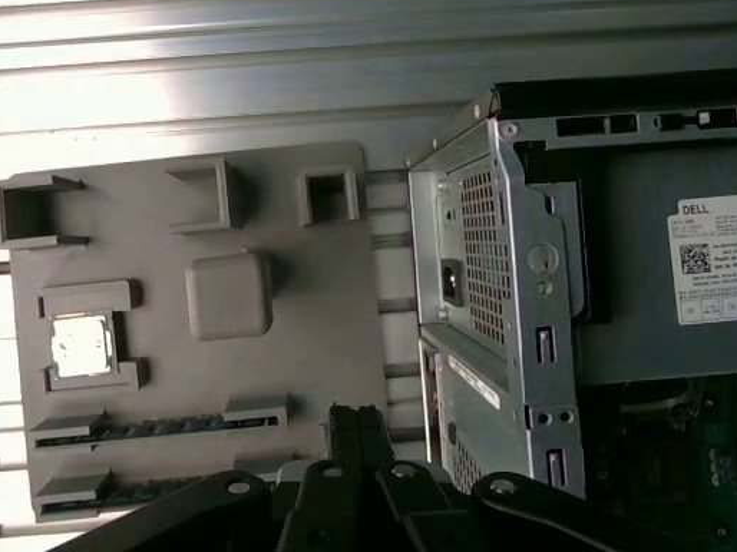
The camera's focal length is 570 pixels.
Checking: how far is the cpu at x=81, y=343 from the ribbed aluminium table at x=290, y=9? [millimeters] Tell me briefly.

It comes to 238 millimeters.

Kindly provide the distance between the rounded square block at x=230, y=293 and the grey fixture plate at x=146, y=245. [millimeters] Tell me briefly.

About 157 millimeters apart.

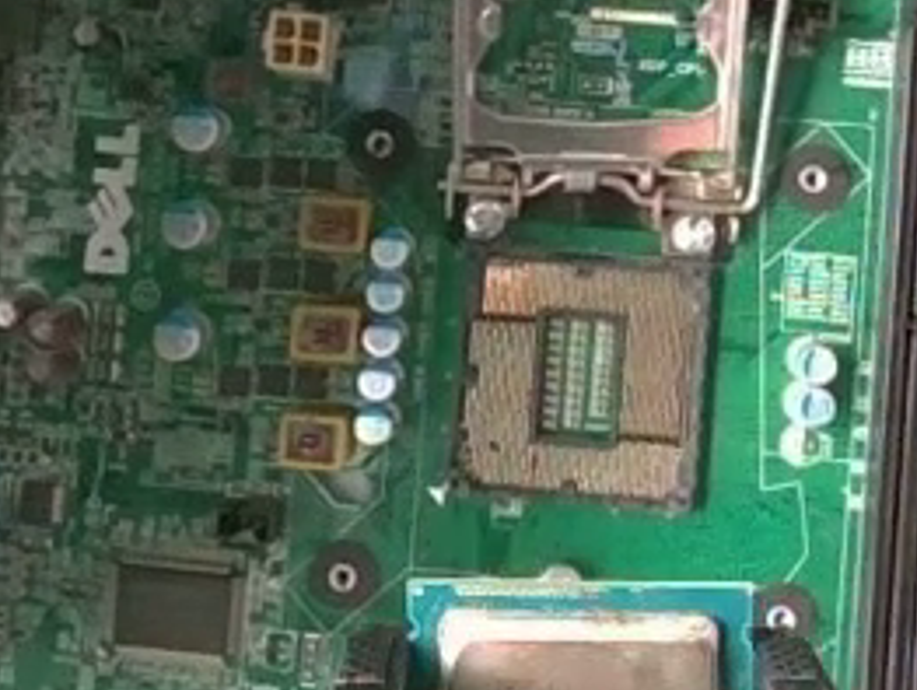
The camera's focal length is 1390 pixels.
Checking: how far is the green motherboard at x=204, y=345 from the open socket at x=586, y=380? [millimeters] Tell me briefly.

It comes to 66 millimeters.

